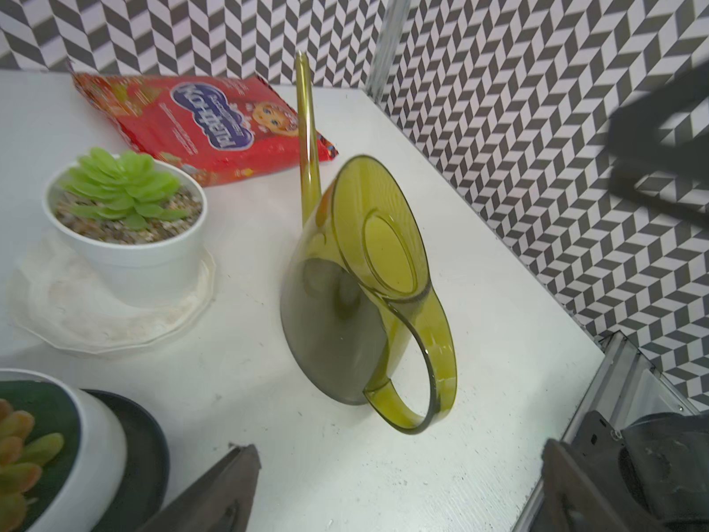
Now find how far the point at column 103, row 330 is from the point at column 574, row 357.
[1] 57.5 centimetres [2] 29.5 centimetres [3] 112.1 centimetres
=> 1
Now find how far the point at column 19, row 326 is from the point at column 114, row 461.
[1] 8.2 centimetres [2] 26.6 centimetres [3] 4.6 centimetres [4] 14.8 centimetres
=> 4
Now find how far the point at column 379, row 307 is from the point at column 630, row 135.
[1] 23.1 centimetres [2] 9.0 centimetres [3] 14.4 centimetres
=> 3
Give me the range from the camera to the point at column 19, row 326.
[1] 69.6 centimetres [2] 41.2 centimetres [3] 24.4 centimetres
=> 3
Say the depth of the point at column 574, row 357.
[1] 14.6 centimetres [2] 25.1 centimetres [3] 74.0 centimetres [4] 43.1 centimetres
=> 4
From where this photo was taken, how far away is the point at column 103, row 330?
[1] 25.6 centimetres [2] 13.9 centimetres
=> 1
